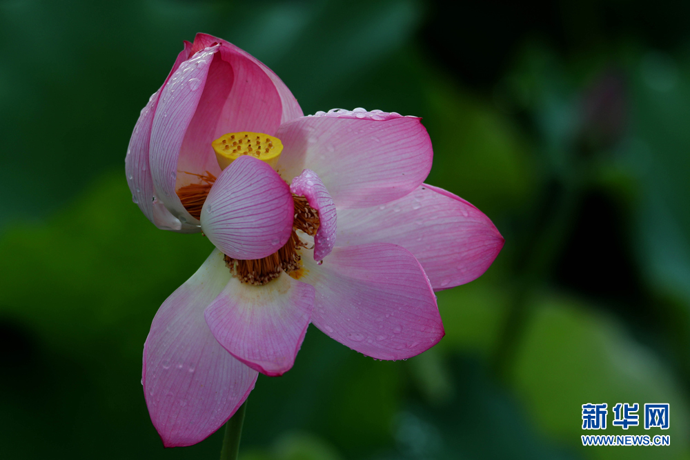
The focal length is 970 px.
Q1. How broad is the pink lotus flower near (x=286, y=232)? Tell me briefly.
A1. Probably around 14.1 centimetres.

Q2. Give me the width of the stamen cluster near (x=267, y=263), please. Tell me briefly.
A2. Somewhere near 6.1 centimetres.

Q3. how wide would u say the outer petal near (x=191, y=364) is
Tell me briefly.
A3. Somewhere near 4.6 centimetres.

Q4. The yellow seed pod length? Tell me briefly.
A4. 3.0 centimetres, roughly.

